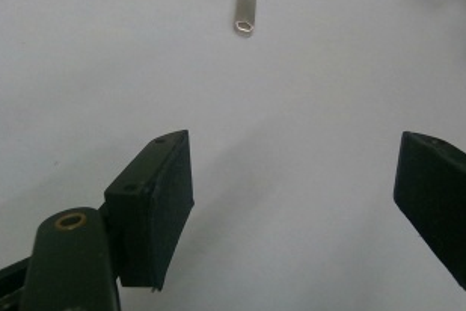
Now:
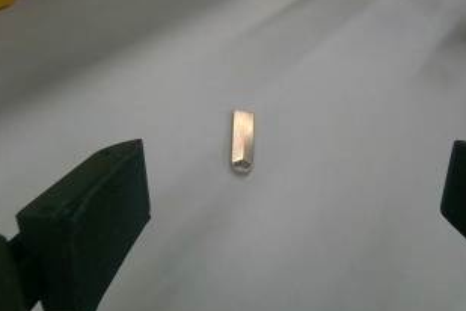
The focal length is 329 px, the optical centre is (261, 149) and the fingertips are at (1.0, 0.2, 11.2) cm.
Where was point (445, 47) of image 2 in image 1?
out of view
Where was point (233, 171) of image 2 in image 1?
[236, 31]
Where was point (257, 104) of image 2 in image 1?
out of view
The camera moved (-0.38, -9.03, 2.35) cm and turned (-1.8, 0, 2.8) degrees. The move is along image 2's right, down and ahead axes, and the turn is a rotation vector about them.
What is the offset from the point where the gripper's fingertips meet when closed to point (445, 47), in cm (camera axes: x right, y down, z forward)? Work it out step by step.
Same point in image 1: out of view, so can't triangulate
Depth ≈ 29.1 cm
Right of the camera ≈ 16.5 cm
Down from the camera ≈ -9.1 cm
Offset = (right, down, depth) - fingertips = (16.5, -9.1, 29.1) - (1.0, 0.2, 11.2) = (15.5, -9.3, 17.9) cm
Between the fingers? no
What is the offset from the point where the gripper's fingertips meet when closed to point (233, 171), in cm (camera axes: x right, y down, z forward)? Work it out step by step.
Same point in image 1: (236, 31)
Lens distortion: small
Corrected for the turn = (236, 31) rotated by (1.8, 0, -2.8) degrees = (230, 21)
Disparity in y = 21 - 171 = -150 px
Pixels from centre = 21 - 149 = -128 px
Depth = (focal length × move down - pixels from centre × move ahead) / disparity = (329 × (-9.03) - (-128) × 2.35) / (-150) = (-2970.87 - (-300.8)) / (-150) = -2670.07 / (-150) = 17.8 cm
Right of the camera = (x - centre x) × depth / focal length = (233 - 261) × 17.8 / 329 = -1.5 cm
Down from the camera = (y - centre y) × depth / focal length = (171 - 149) × 17.8 / 329 = 1.2 cm
Offset = (right, down, depth) - fingertips = (-1.5, 1.2, 17.8) - (1.0, 0.2, 11.2) = (-2.5, 1.0, 6.6) cm
Between the fingers? no
